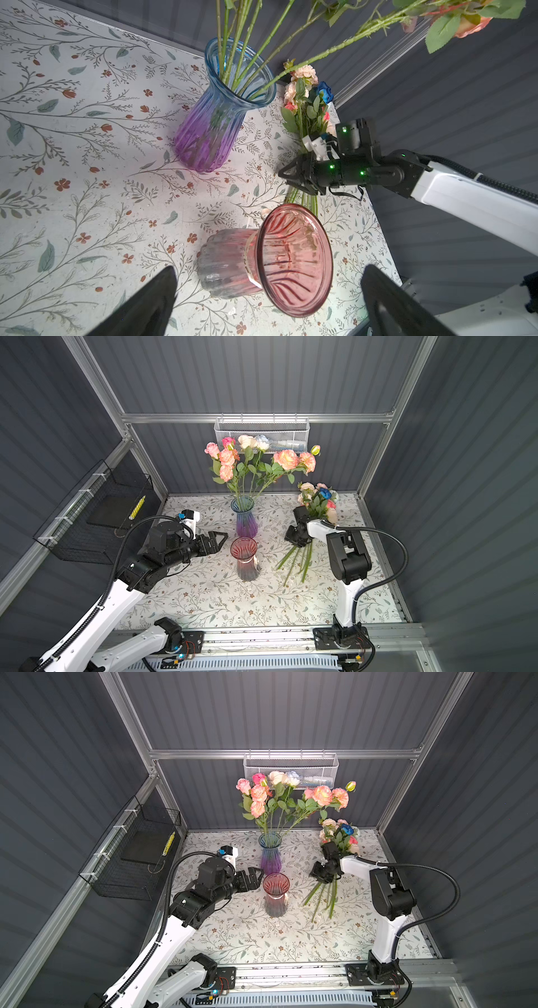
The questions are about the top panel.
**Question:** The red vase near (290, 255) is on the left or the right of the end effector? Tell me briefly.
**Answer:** Right, judging by the image.

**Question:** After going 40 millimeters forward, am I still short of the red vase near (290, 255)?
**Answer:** yes

